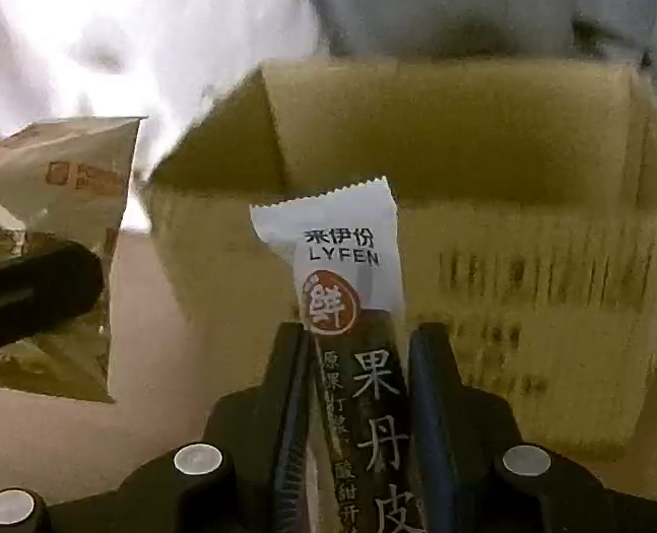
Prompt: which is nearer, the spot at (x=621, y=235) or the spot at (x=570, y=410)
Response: the spot at (x=621, y=235)

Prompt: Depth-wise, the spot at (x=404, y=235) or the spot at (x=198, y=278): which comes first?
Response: the spot at (x=404, y=235)

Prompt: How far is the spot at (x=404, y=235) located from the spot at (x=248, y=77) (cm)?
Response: ~18.2 centimeters

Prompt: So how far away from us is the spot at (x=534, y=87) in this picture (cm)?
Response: ~32.3 centimeters

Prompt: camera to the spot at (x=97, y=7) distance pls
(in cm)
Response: ~36.1 centimeters

